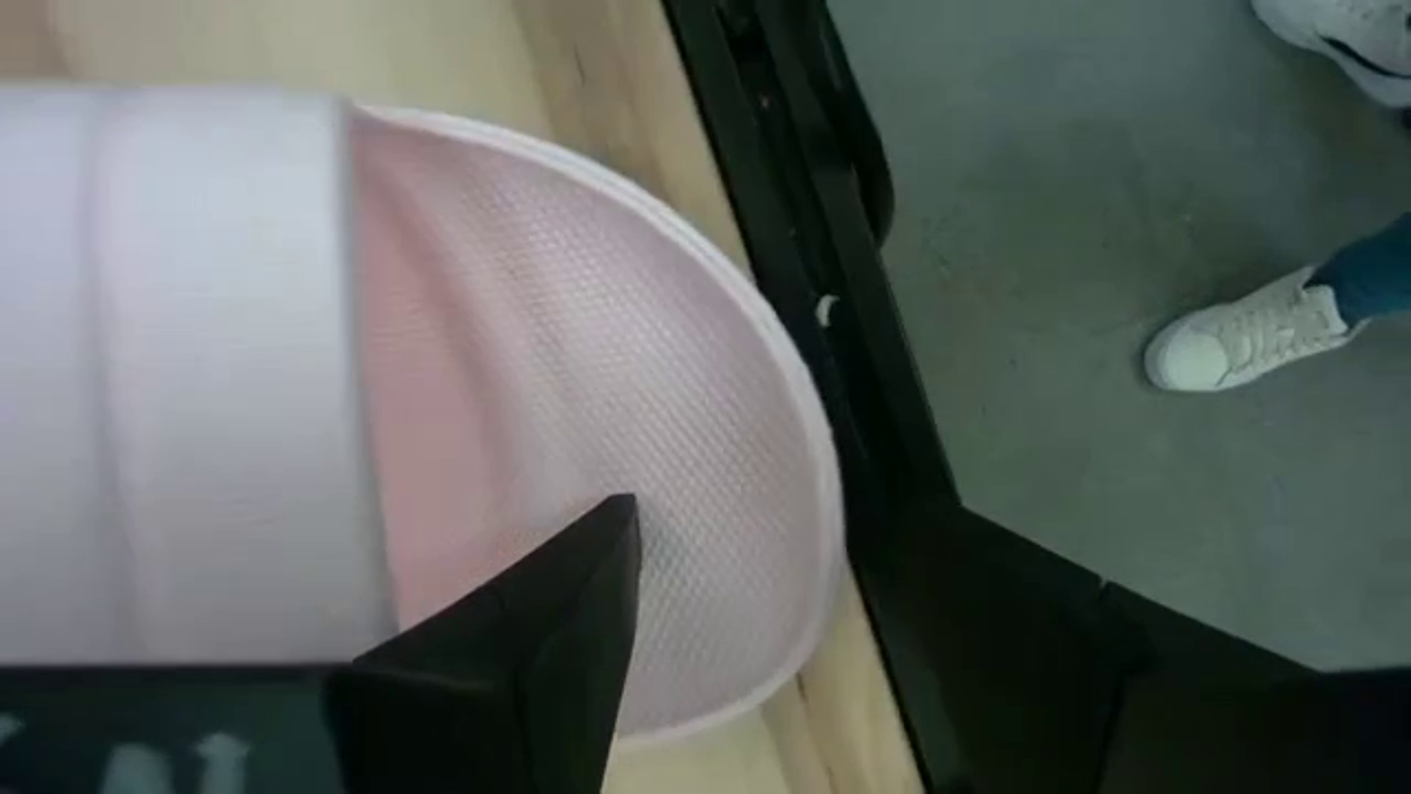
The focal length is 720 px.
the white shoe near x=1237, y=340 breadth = 8.6 cm
